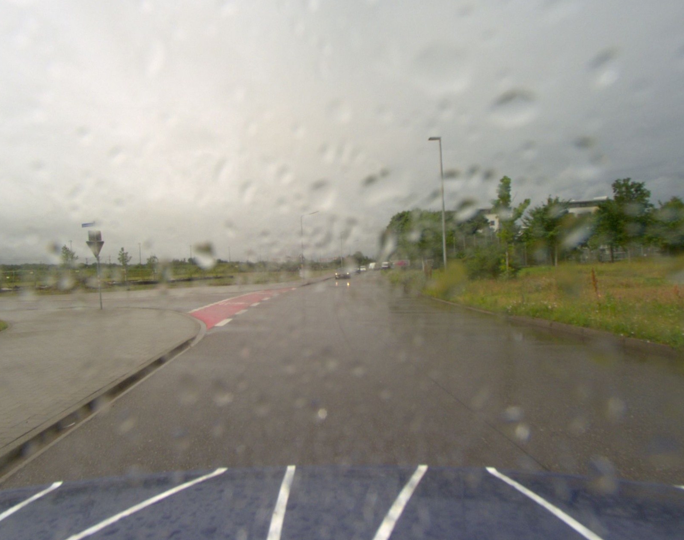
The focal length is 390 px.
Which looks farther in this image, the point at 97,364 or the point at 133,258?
the point at 133,258

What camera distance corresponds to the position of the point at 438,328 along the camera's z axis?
35.1 ft

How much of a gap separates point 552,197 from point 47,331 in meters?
28.4

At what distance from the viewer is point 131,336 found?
9.30 m

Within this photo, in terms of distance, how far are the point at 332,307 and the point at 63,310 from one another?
12.7 meters

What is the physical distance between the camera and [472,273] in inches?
880

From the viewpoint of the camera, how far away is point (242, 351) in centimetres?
786

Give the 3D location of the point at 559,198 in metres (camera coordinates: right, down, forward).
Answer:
(13.51, -4.54, 26.95)

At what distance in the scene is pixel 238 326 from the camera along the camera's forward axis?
11.1 metres

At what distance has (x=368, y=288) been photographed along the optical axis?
29.0m

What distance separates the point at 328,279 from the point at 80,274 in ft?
92.8

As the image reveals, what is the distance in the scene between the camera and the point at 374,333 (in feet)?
32.9

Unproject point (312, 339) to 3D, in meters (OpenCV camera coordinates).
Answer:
(-0.77, 1.63, 9.12)

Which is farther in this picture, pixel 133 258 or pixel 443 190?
pixel 133 258

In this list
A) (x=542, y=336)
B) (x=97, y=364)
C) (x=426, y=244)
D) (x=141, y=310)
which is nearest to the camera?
(x=97, y=364)

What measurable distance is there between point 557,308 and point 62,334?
44.3ft

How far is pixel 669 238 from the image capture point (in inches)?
2482

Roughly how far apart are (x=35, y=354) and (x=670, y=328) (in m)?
12.5

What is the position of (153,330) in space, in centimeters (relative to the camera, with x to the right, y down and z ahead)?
(-531, 170, 1022)

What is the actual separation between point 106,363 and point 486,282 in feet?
60.3

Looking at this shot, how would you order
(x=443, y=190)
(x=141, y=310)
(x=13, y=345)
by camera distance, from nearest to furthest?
(x=13, y=345) → (x=141, y=310) → (x=443, y=190)

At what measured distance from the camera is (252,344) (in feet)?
28.4

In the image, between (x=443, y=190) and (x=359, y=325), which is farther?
(x=443, y=190)
